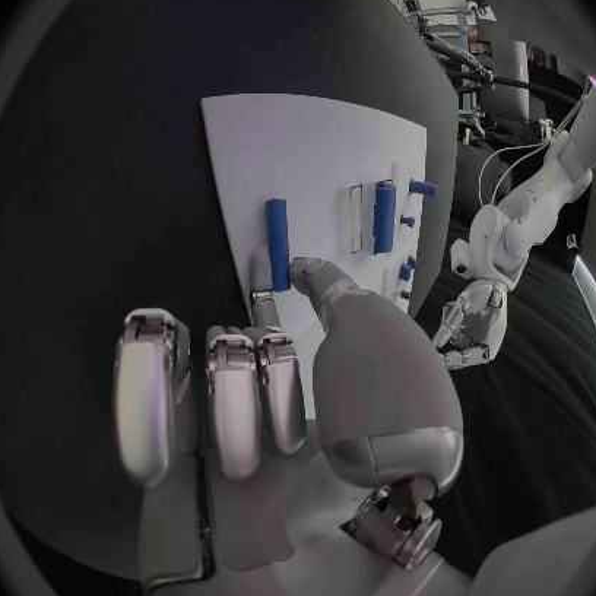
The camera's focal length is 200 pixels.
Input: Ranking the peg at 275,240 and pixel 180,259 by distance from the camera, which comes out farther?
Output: The peg at 275,240
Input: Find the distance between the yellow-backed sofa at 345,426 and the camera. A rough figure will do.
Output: No yellow-backed sofa in this image
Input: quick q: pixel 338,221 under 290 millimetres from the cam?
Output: Yes
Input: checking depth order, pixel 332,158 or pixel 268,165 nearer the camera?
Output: Pixel 268,165
